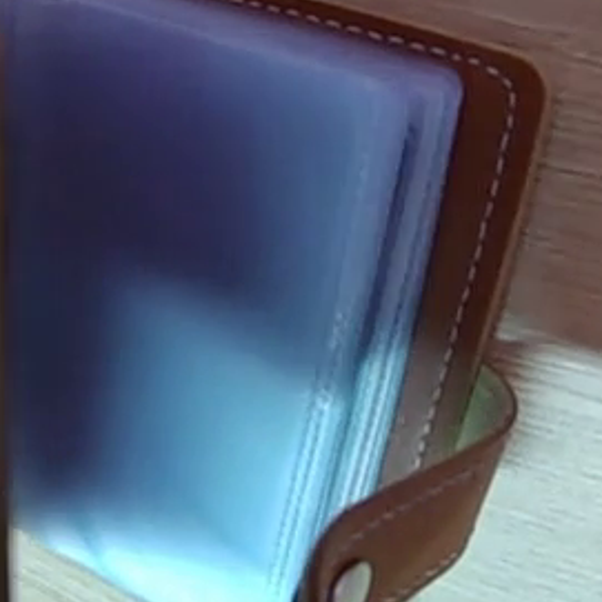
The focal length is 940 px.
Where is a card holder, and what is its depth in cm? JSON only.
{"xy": [265, 192], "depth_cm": 10.7}
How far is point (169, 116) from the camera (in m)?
0.11
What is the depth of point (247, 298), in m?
0.11
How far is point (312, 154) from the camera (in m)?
0.10
